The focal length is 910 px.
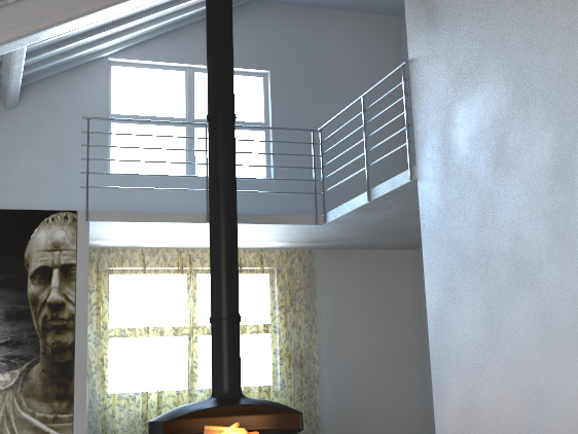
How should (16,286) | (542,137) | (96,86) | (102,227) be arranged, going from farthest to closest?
1. (96,86)
2. (102,227)
3. (16,286)
4. (542,137)

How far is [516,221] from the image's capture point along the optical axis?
6.17 meters

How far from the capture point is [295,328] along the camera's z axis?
16676 millimetres

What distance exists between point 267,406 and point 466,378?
1489 mm

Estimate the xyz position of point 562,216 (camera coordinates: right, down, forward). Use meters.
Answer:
(1.72, 0.00, 5.68)

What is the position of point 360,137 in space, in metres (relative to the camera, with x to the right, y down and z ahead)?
(0.95, -1.06, 12.00)

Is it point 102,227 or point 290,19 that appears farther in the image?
point 290,19

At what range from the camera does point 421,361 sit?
11690 millimetres

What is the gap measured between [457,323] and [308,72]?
5.77 m

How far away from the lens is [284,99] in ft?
38.6

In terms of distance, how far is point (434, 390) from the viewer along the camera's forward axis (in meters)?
7.29

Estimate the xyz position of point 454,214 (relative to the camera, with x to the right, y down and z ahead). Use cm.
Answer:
(128, -2, 701)

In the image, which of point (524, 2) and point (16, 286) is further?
point (16, 286)

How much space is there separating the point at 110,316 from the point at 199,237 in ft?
19.9

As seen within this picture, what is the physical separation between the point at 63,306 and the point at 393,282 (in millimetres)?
4559

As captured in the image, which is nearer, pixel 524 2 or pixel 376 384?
pixel 524 2

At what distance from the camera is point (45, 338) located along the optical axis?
8720 mm

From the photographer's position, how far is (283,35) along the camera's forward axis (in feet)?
39.1

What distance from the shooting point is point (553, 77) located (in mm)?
5764

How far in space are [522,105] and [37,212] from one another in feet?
16.2

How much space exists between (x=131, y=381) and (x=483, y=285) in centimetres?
998

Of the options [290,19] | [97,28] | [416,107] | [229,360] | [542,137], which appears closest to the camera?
[542,137]

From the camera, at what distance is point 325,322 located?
11386mm
